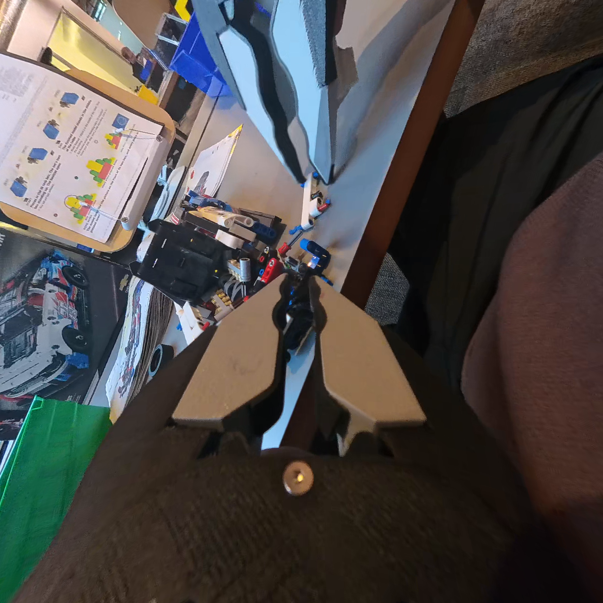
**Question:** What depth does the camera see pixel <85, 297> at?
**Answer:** From where the picture was taken, pixel <85, 297> is about 58.4 cm away.

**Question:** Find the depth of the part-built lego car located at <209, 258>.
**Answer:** Relative to the camera, the part-built lego car located at <209, 258> sits at a depth of 20.0 cm.

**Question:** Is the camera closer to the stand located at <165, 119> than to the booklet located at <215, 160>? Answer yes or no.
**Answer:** no

